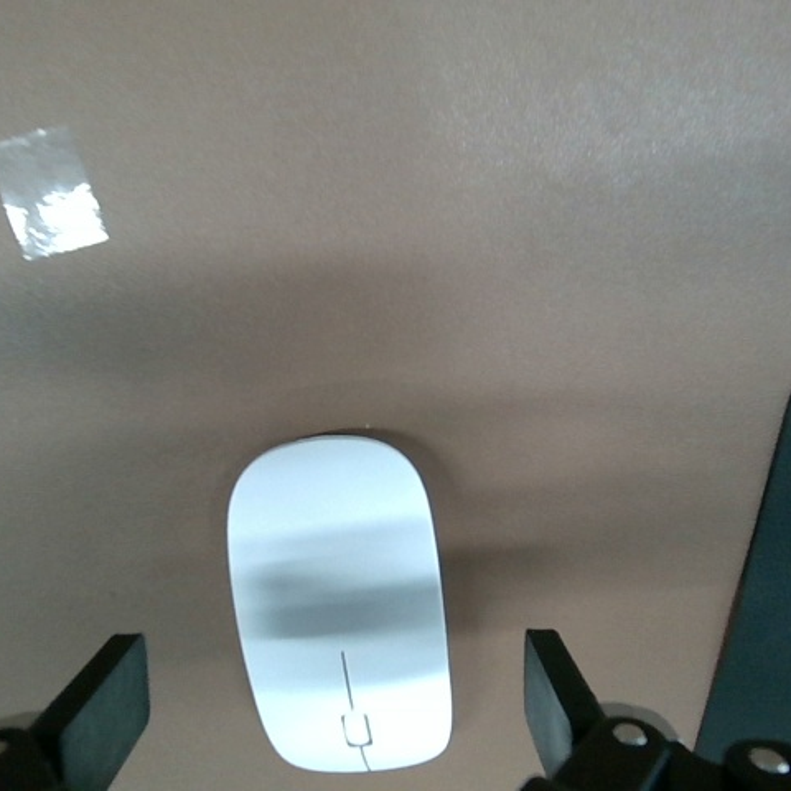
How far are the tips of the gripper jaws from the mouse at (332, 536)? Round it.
I estimate 0.03 m.
